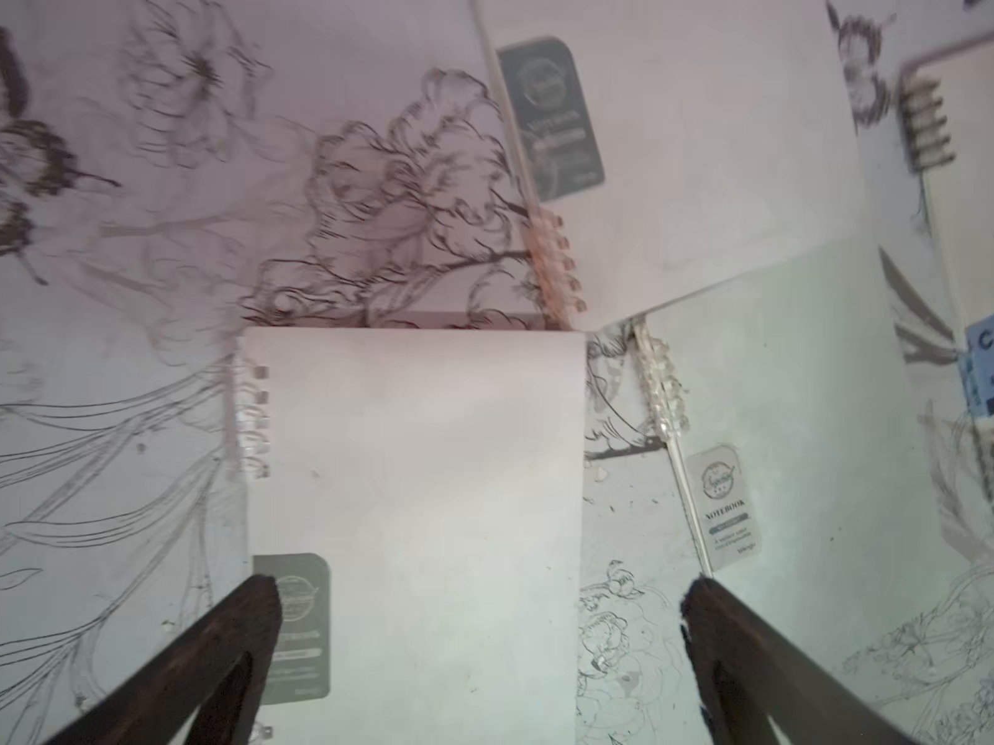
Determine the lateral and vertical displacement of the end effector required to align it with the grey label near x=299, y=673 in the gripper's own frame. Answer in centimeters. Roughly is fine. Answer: 8 centimeters left / 11 centimeters down.
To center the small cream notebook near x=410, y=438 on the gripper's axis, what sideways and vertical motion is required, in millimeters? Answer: 33 millimeters left / 26 millimeters down.
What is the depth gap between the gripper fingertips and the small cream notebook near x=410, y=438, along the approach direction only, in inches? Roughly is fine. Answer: 4 inches.
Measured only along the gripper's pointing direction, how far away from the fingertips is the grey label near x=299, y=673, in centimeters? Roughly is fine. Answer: 4 centimeters.
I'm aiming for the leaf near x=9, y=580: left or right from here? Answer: Left.
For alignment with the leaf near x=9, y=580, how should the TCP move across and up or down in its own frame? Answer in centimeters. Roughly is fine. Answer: 18 centimeters left / 5 centimeters down.
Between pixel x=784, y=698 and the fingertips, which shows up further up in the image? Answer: The fingertips.
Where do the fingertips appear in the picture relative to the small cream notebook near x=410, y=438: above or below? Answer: Below.
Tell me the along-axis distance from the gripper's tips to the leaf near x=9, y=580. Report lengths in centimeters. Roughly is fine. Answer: 5 centimeters.
